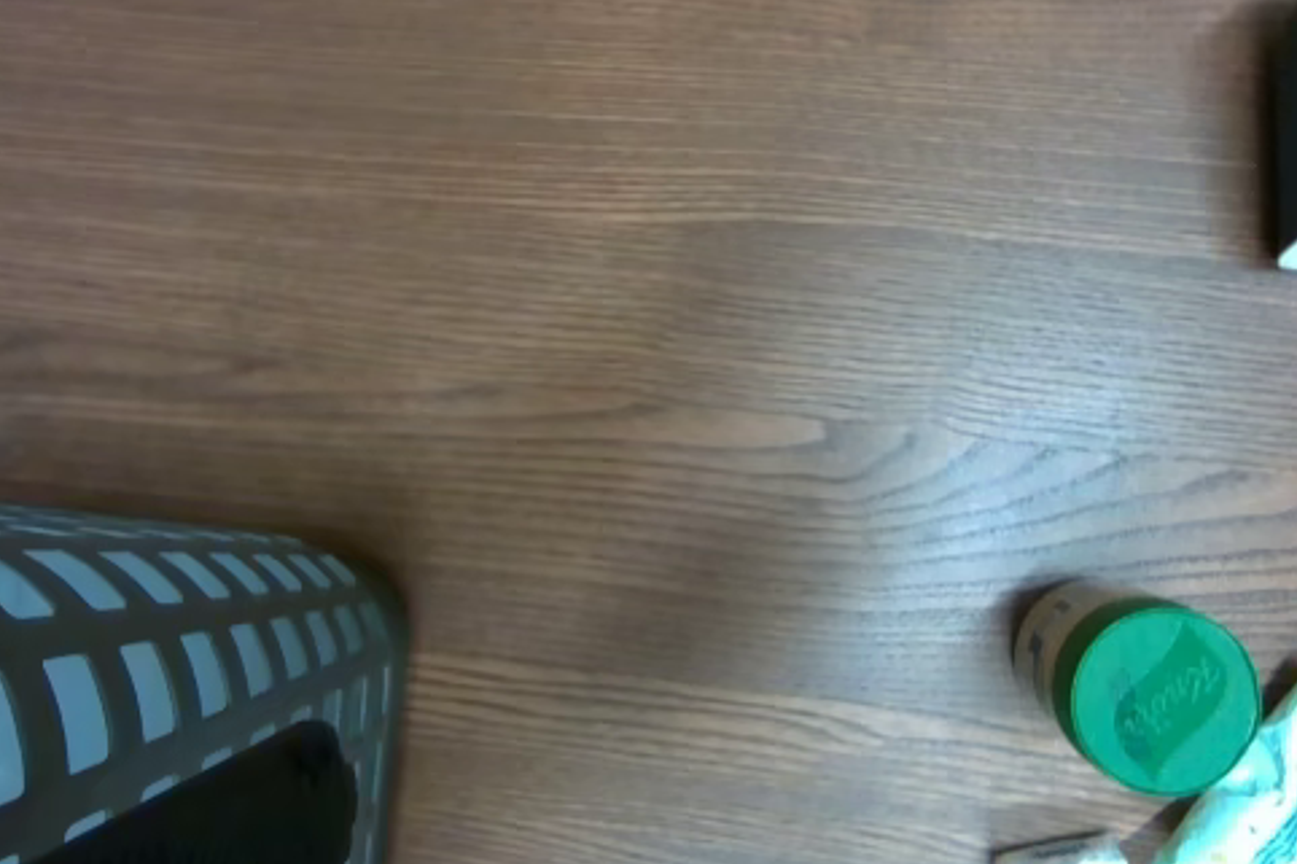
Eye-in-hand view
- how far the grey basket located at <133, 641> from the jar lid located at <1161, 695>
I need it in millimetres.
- 298 mm
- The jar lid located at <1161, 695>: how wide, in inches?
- 2.5 in
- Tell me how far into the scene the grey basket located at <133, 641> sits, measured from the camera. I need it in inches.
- 7.9 in
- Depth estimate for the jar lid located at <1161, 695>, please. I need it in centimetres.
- 29.6 cm
